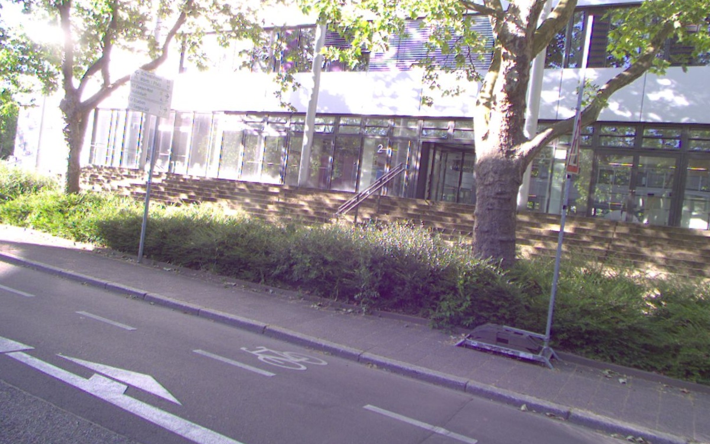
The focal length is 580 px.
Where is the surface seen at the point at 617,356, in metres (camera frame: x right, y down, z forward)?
(3.23, 1.60, 7.50)

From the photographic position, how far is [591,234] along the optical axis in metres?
15.2

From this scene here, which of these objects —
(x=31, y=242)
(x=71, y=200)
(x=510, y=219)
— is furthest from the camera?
(x=71, y=200)

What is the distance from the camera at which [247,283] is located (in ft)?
32.9

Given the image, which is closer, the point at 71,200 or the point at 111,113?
the point at 71,200

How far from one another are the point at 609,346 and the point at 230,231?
265 inches

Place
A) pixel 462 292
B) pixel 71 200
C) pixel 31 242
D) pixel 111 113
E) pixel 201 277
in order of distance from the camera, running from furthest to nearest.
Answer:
pixel 111 113
pixel 71 200
pixel 31 242
pixel 201 277
pixel 462 292

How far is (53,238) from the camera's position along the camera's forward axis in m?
12.6

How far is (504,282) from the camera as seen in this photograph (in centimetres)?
827

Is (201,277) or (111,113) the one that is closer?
(201,277)

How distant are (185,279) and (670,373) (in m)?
7.35

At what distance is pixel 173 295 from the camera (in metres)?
8.62

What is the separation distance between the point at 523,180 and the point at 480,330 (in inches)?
94.0

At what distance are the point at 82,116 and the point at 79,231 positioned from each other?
9.70 feet

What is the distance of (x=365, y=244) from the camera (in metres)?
9.19

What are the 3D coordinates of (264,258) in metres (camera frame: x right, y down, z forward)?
(-1.58, 0.61, 10.10)

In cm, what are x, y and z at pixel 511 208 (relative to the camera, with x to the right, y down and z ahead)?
(229, -19, 879)

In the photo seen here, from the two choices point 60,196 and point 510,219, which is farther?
point 60,196

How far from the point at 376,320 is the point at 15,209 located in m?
9.71

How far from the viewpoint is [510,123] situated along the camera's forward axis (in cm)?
878

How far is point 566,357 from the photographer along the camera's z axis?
25.0 feet

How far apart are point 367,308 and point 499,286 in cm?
196

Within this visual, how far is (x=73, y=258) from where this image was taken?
10.8 m
